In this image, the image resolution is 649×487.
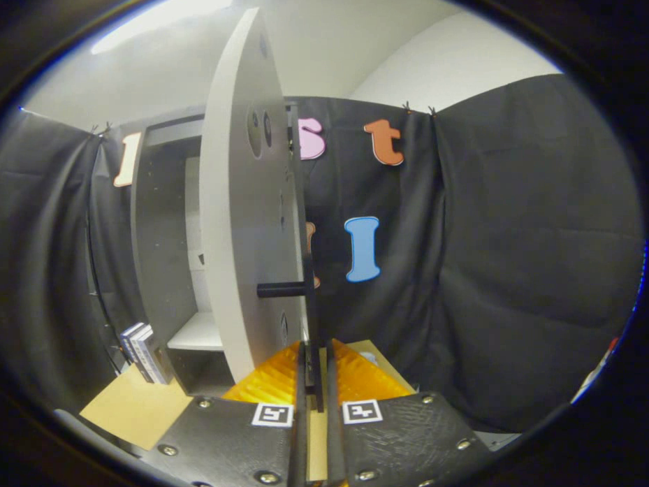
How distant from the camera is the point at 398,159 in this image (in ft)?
3.137

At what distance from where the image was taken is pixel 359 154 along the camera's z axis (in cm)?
91.8

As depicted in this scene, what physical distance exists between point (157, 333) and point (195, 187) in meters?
0.543

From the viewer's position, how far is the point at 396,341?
3.384ft

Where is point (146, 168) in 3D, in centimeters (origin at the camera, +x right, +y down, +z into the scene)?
(-41.5, -21.2, 39.0)

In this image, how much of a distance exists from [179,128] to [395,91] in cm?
164.2

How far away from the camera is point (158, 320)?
0.411 metres

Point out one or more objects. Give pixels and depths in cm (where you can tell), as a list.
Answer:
- white shelf (198, 334): 50.1 cm
- cabinet (163, 258): 49.6 cm
- short peg (280, 290)
- thin dark handle bar (310, 321)
- tan tabletop (135, 404)

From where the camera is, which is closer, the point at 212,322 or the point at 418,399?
the point at 418,399

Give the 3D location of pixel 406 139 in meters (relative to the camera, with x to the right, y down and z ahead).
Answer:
(0.401, -0.585, 0.960)

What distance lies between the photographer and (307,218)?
88.9 centimetres

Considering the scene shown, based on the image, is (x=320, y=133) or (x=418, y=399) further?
(x=320, y=133)

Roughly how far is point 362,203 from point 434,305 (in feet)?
2.264

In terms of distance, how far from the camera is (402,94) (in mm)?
1259

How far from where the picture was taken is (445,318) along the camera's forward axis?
0.962m

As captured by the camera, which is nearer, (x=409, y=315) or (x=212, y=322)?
(x=212, y=322)

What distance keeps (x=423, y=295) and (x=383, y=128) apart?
0.946m

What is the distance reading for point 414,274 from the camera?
1.009 metres
